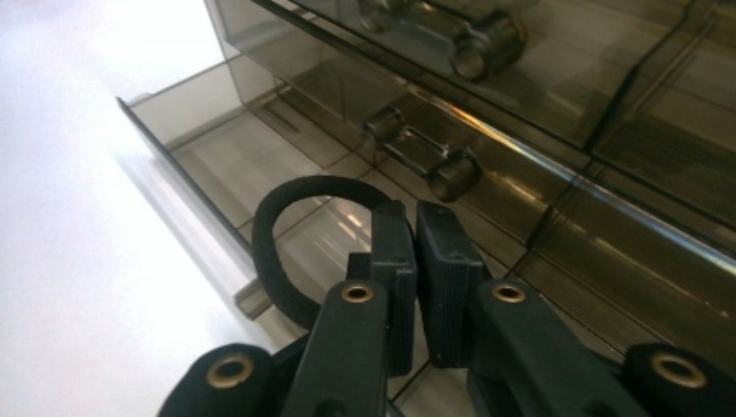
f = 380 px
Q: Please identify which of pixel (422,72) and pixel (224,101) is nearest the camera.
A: pixel (422,72)
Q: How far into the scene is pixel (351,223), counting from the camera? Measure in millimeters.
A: 146 millimeters
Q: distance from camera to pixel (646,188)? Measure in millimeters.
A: 69 millimeters
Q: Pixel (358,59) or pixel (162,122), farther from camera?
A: pixel (162,122)
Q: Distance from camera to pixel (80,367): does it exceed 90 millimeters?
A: yes
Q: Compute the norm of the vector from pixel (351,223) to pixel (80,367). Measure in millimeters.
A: 99 millimeters
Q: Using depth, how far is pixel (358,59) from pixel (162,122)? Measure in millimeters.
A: 99 millimeters
